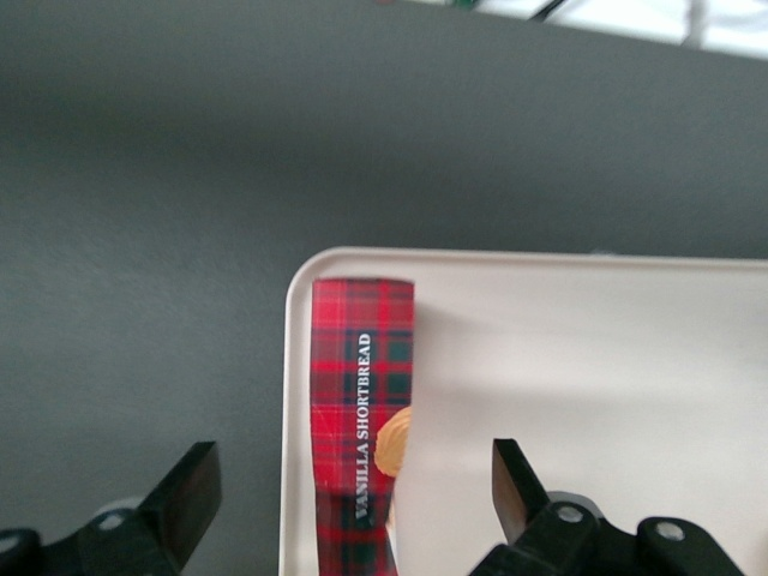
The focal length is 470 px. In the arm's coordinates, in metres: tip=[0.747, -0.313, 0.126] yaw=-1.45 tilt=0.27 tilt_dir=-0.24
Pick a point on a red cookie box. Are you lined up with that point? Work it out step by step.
Red cookie box: at (363, 408)
Where the gripper would land: (352, 437)
Error right in the picture ≈ 0.004 m
Error up in the picture ≈ 0.011 m
Picture right, in the arm's axes = (cos(yaw), sin(yaw)) = (cos(-1.45), sin(-1.45)) = (0.121, -0.993)
Picture up, in the arm's axes = (-sin(yaw), cos(yaw)) = (0.993, 0.121)
Move = error right × picture right + error up × picture up = 0.004 × (0.121, -0.993) + 0.011 × (0.993, 0.121) = (0.011, -0.003) m
Target = tip + move = (0.747, -0.313) + (0.011, -0.003) = (0.758, -0.316) m
Distance to move = √(0.011² + (-0.003)²) = 0.011 m
Lined up (within 0.02 m)? 0.011 < 0.02, so yes
